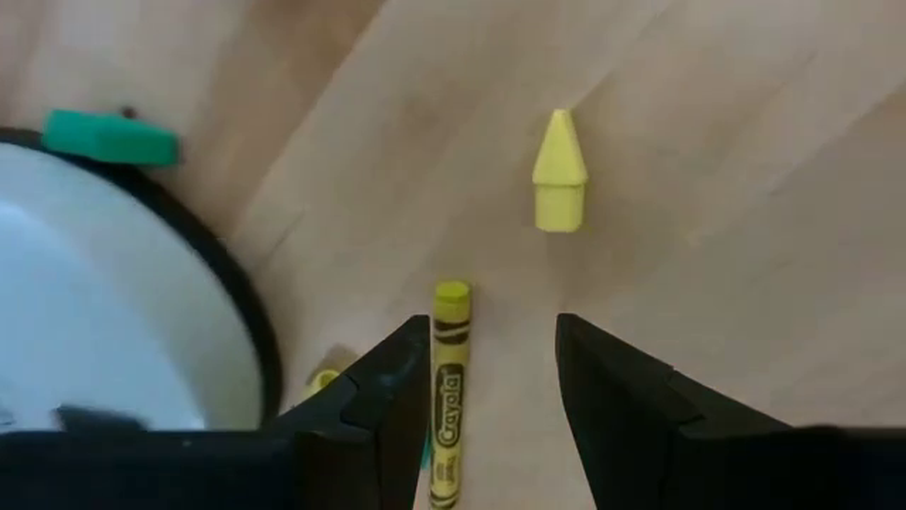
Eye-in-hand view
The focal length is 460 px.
So is the green crayon stub @ (108, 140) closer to the fingertips, or the yellow crayon @ (449, 401)?
The yellow crayon.
